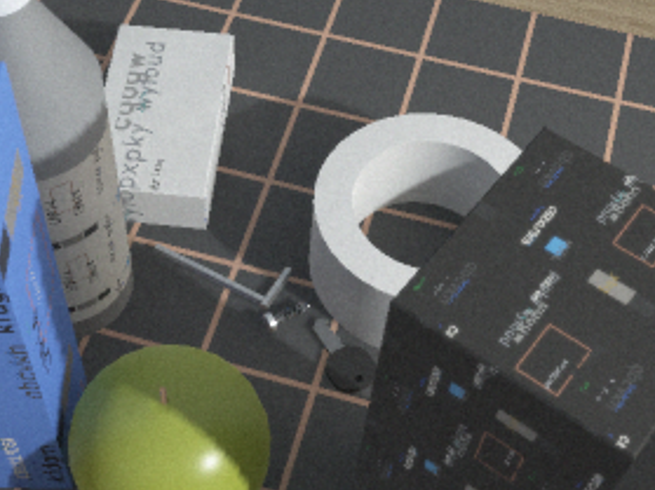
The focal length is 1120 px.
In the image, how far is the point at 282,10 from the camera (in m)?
0.668

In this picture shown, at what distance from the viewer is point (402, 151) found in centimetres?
55.6

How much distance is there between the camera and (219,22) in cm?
66.0

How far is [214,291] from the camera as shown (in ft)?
1.812

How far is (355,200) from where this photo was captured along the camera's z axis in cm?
55.5

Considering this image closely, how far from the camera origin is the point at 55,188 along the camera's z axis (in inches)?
17.37

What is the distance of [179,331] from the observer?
1.764 ft

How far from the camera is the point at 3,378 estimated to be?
403 mm
